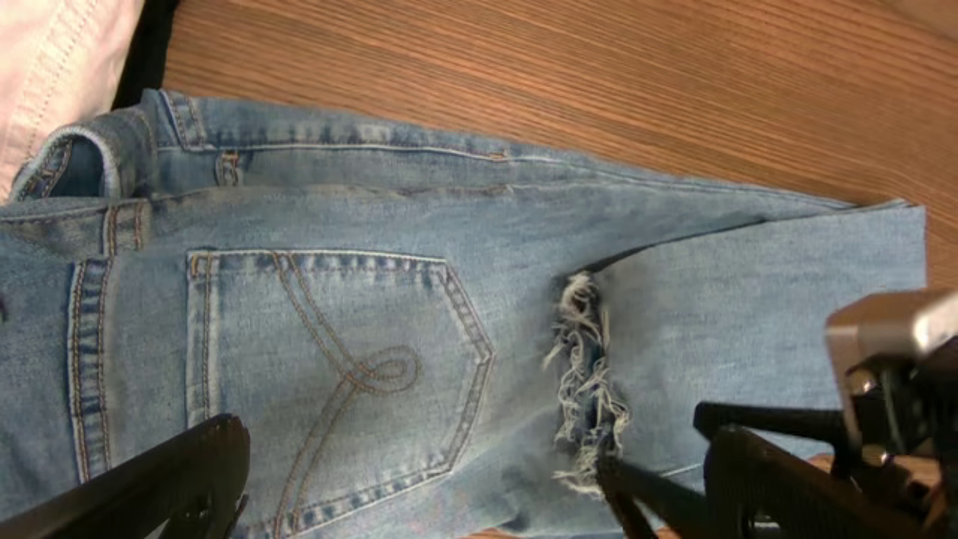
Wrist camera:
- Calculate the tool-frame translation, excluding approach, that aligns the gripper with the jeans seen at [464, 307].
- Left by 8mm / down by 59mm.
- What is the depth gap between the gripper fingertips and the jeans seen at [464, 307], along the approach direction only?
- 153mm.
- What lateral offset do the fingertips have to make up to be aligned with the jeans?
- Left by 8mm.
